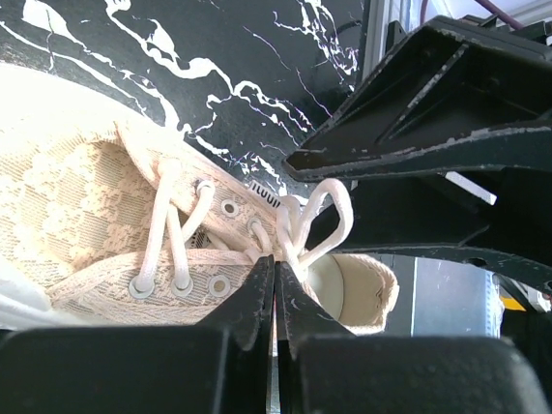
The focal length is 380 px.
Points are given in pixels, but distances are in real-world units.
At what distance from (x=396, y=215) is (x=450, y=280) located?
1.416 ft

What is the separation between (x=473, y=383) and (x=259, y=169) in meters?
0.245

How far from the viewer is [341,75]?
37.2cm

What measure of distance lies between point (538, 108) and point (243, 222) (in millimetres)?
119

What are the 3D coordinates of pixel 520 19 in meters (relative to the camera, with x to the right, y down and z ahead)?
(0.434, -0.332, 0.667)

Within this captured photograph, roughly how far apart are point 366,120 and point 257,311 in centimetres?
8.9

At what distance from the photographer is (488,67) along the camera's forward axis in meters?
0.132

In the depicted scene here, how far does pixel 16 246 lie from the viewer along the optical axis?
0.115 metres

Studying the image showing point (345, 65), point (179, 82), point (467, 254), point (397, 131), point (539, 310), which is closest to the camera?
point (397, 131)

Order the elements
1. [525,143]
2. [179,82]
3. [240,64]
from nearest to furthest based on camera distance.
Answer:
1. [525,143]
2. [179,82]
3. [240,64]

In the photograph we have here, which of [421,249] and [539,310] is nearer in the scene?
[421,249]

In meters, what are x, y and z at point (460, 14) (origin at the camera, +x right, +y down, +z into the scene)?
(0.338, -0.353, 0.689)

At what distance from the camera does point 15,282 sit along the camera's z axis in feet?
0.372

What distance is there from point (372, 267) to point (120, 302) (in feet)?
0.475

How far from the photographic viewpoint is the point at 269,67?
29.1 cm

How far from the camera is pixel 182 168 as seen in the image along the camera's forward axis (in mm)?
158

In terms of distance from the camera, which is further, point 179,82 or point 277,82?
point 277,82

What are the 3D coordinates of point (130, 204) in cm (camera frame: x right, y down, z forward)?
(-6.1, -0.1, 15.9)

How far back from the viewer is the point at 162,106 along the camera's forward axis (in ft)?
0.710

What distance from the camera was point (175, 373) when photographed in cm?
3.2

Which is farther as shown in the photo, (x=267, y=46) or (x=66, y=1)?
(x=267, y=46)

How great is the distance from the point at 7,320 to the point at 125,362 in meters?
0.120

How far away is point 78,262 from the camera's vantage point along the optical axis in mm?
140
